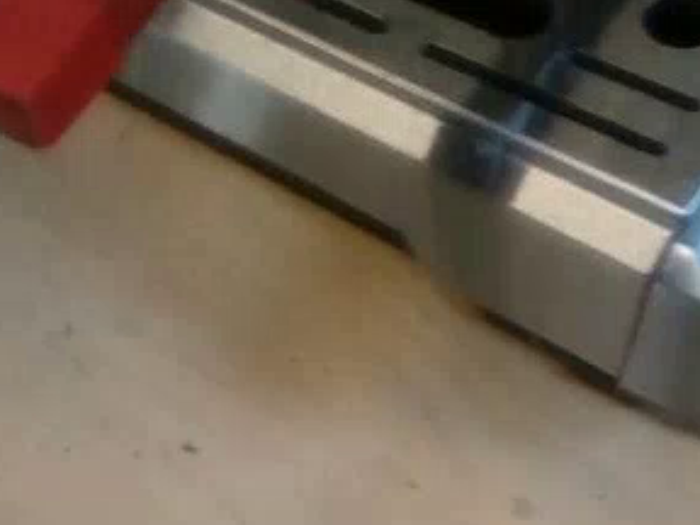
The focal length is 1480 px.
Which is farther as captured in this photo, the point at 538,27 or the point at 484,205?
the point at 538,27

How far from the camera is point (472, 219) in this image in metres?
0.358

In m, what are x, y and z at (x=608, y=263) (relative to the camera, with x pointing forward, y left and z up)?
(0.337, -0.058, 0.000)

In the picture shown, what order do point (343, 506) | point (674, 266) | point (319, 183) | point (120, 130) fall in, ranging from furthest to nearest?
point (120, 130) > point (319, 183) > point (343, 506) > point (674, 266)

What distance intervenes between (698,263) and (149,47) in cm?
15.8

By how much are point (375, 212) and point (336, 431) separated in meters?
0.057

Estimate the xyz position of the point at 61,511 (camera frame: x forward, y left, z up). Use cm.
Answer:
(37.1, 7.3, -6.3)

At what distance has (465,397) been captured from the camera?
0.378m

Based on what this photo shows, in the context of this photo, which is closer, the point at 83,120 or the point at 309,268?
the point at 309,268

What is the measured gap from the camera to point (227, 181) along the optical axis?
1.396ft

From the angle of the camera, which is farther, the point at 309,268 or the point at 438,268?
the point at 309,268

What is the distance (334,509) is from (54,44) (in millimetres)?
155

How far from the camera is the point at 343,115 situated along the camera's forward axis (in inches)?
14.53

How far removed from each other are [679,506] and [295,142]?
131mm

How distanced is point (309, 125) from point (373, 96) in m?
0.019

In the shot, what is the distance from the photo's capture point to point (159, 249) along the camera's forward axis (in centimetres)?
41.4

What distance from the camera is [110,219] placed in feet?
1.386

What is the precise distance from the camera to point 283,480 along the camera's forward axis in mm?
369

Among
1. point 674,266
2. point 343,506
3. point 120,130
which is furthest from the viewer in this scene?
point 120,130

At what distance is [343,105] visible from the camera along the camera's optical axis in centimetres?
37.0

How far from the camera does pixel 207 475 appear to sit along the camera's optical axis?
14.66 inches

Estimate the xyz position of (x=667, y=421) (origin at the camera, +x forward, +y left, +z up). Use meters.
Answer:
(0.368, -0.077, -0.039)

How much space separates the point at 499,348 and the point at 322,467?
56mm
